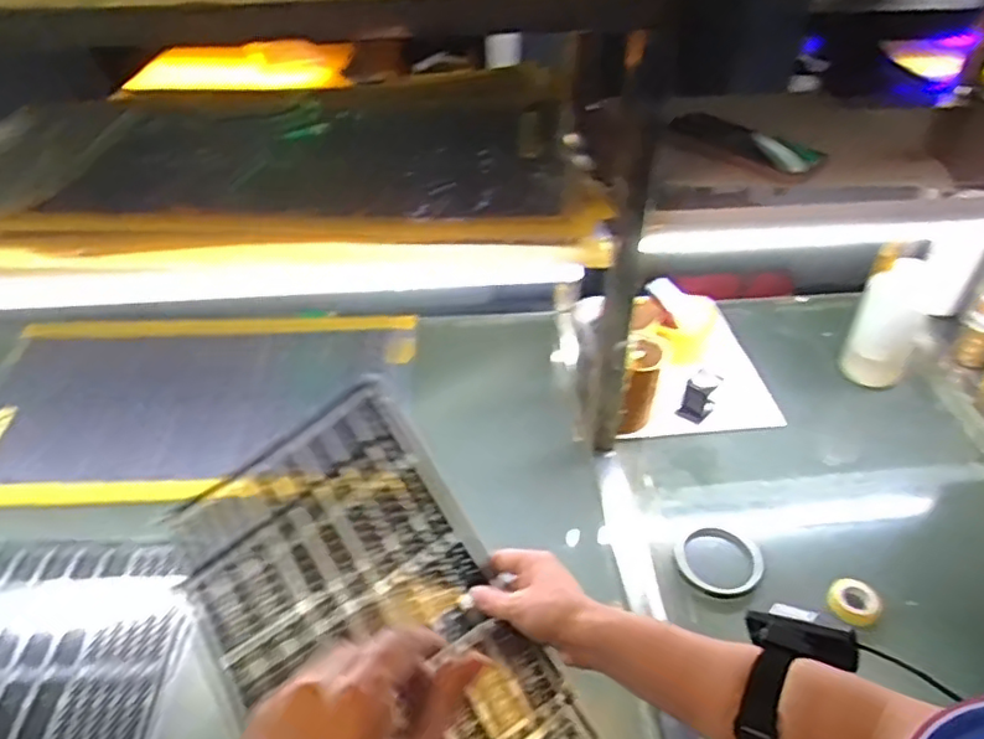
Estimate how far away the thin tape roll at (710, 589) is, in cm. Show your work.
Edges: (674, 561), (764, 562)
Actual span ≈ 9.2 cm
Span in pixels = sqrt((764 - 674)^2 + (562 - 561)^2) = 90 px
Focal length ≈ 720 px
Distance = focal length * actual span / span in pixels = 720 * 9.2 / 90 = 73.6 cm
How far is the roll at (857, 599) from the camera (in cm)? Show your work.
Edges: (826, 603), (882, 603)
Actual span ≈ 5.4 cm
Span in pixels = 882 - 826 = 56 px
Distance = focal length * actual span / span in pixels = 720 * 5.4 / 56 = 69.4 cm
